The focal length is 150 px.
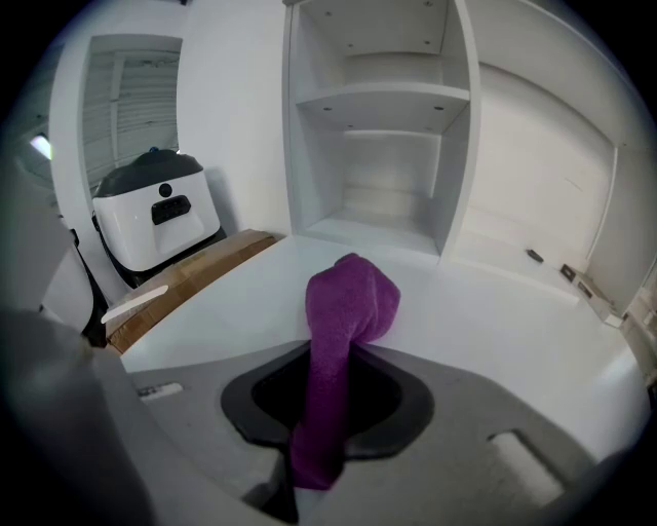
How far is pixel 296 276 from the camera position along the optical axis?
0.20 m

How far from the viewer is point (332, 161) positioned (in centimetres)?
33.7

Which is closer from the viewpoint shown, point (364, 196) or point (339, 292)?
point (339, 292)

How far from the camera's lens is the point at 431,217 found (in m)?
0.33

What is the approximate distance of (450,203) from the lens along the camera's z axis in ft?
0.66

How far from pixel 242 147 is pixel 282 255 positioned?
649 millimetres

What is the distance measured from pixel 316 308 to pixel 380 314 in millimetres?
52

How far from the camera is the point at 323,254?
0.814ft

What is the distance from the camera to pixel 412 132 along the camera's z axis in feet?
0.94

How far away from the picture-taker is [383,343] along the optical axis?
0.12m

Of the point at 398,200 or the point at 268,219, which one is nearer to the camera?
the point at 398,200

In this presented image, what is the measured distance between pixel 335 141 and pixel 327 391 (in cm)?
44.9

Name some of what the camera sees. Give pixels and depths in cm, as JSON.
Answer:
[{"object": "purple cloth", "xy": [350, 297], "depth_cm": 10.5}]

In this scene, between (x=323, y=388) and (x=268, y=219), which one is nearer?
(x=323, y=388)

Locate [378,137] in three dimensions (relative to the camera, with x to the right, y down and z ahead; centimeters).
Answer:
(12.3, -33.2, 33.1)

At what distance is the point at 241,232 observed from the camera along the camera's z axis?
0.58 m

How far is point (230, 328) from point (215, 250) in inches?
17.62

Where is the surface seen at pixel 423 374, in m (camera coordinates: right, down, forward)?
(0.042, 0.050, 0.056)
